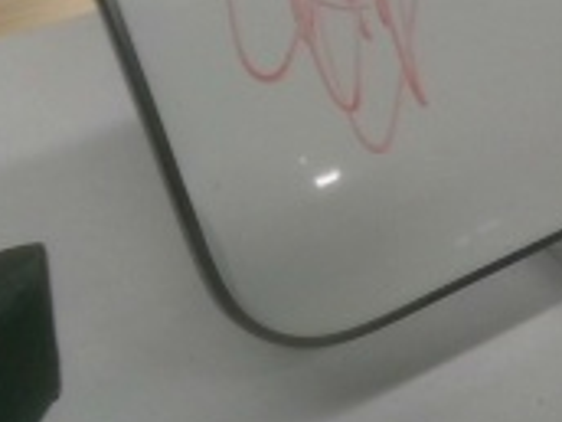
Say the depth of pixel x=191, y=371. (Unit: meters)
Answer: about 0.212 meters
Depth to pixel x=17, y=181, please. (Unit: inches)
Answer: about 10.8 inches
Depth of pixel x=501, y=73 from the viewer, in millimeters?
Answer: about 199 millimeters
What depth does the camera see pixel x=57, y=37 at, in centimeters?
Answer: about 34.7 centimeters
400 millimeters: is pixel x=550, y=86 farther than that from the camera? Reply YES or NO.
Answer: NO
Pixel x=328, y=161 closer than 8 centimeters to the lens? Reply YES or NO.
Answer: NO
